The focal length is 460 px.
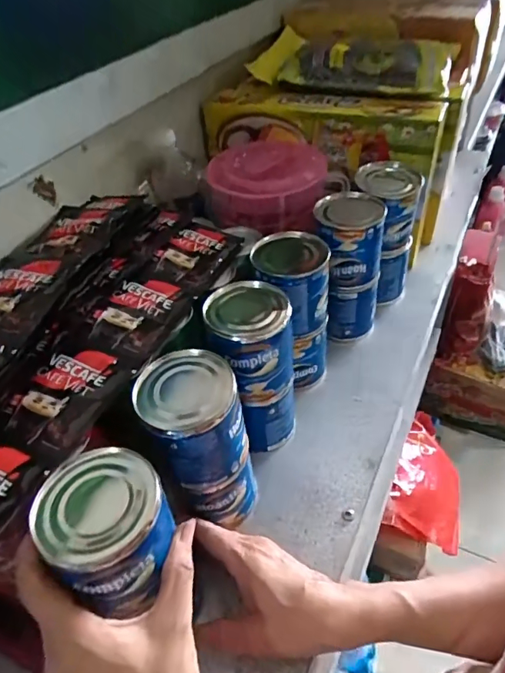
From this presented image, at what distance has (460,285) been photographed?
4.063 ft

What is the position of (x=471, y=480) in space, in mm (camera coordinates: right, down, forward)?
(700, 459, 1478)

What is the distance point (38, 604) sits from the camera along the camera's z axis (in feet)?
0.795

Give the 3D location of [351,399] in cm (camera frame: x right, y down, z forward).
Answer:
(10.7, 6.8, 50.0)

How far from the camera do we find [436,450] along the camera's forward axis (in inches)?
44.37

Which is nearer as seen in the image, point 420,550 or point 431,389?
point 420,550

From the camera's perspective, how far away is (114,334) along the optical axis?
14.78 inches

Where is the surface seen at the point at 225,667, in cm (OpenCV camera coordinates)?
(-1.9, 23.7, 33.1)

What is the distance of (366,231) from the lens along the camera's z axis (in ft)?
1.503

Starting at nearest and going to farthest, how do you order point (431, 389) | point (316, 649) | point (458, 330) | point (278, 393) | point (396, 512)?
point (316, 649) < point (278, 393) < point (396, 512) < point (458, 330) < point (431, 389)

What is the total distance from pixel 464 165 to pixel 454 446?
1.007 meters

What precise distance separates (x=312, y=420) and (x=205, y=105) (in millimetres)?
439

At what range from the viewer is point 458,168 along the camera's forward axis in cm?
84.3

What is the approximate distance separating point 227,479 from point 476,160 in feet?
2.689

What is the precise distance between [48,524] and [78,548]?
24mm

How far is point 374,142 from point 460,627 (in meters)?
0.503

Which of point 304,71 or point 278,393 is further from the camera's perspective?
point 304,71

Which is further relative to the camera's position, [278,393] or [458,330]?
[458,330]

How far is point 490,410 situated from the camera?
1413mm

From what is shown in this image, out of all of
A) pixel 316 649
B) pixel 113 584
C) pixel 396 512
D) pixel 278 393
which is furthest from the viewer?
pixel 396 512

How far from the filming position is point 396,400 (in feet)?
1.671

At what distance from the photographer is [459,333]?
52.78 inches
